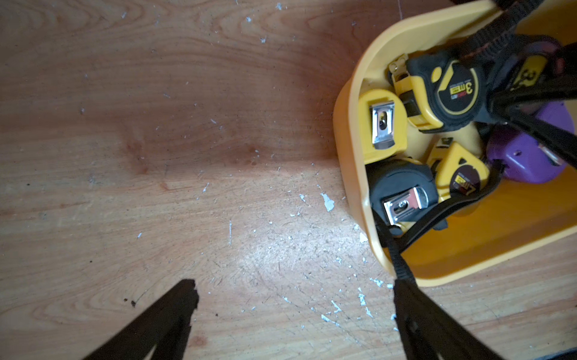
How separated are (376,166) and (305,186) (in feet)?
0.204

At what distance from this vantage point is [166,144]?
165 millimetres

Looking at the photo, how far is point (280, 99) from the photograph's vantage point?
0.173m

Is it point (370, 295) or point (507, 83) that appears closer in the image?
point (507, 83)

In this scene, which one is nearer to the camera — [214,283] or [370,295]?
[214,283]

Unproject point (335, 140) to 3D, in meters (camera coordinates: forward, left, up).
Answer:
(0.180, -0.040, 0.029)

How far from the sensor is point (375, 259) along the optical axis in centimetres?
20.7

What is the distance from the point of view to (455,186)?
17.4 cm

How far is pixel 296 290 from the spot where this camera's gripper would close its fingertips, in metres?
0.118

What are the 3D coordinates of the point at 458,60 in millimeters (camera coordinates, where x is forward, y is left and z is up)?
(149, -124, 80)

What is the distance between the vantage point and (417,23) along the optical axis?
115 millimetres

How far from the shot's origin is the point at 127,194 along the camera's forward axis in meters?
0.166

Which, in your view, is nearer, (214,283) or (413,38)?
(413,38)

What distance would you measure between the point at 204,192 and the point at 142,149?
0.057m

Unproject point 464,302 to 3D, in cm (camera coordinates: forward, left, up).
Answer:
(23.2, -20.0, -13.7)

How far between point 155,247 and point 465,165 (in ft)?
0.907

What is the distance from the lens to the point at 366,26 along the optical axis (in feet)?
0.575

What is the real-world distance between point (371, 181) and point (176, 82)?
171mm

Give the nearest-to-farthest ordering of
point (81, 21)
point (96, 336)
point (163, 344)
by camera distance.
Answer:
point (163, 344)
point (81, 21)
point (96, 336)

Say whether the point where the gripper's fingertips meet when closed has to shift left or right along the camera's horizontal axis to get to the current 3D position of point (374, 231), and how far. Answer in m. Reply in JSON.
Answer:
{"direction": "right", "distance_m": 0.051}

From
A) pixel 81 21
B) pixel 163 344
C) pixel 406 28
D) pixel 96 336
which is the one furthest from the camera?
pixel 96 336

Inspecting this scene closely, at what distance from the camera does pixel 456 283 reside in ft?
0.743

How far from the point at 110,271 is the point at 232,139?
0.148 m

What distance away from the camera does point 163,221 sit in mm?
172

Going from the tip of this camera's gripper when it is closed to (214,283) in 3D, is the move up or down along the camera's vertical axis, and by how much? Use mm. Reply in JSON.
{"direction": "down", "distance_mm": 43}

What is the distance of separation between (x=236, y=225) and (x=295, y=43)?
15.6cm

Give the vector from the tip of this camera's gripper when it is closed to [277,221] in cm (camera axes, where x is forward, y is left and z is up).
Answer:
(9.1, 1.2, 1.1)
